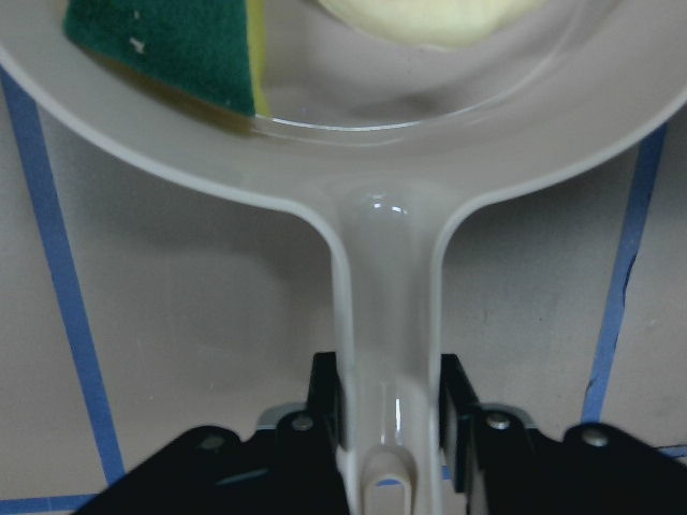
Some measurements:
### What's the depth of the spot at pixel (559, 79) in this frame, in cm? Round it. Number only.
18

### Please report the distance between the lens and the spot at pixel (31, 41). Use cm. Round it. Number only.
14

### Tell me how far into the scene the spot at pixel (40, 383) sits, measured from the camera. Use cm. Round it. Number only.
22

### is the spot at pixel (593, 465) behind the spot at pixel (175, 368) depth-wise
No.

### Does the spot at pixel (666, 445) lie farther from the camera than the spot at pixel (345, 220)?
Yes.

